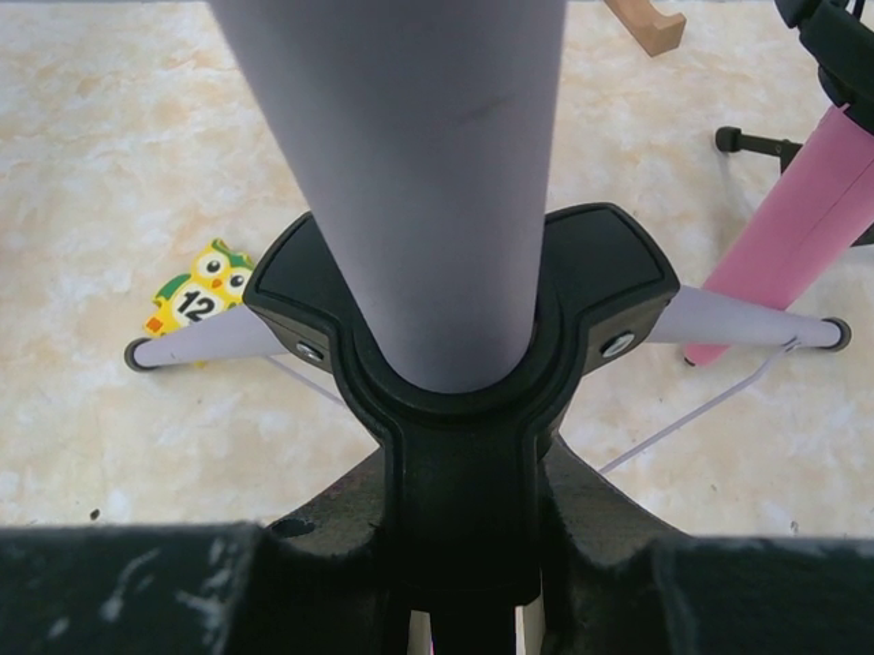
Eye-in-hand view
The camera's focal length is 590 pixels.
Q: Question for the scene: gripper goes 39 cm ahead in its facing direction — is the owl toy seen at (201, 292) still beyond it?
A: no
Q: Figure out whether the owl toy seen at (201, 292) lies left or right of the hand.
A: From what I can see, left.
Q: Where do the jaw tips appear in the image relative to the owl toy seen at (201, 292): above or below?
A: The jaw tips appear below the owl toy seen at (201, 292) in the image.
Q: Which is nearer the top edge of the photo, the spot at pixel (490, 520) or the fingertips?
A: The fingertips are nearer the top of the photo than the spot at pixel (490, 520).
